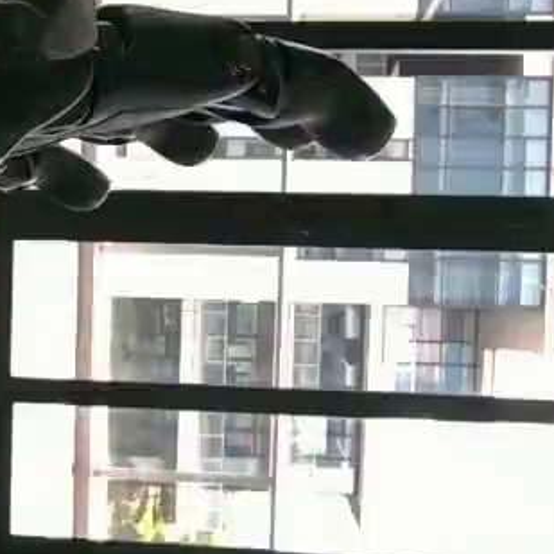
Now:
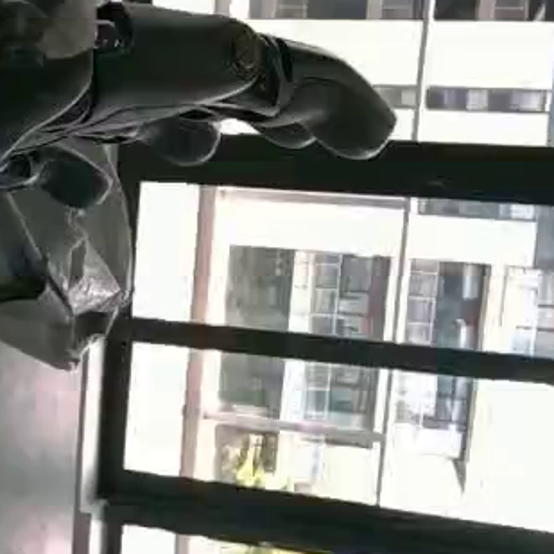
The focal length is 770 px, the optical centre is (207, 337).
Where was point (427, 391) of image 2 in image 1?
[318, 431]
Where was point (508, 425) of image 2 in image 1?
[396, 460]
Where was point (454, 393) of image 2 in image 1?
[344, 431]
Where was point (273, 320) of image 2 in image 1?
[163, 370]
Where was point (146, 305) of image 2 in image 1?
[26, 365]
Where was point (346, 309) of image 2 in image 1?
[236, 354]
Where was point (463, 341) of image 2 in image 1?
[349, 379]
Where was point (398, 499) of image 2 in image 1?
[298, 540]
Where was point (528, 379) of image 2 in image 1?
[408, 414]
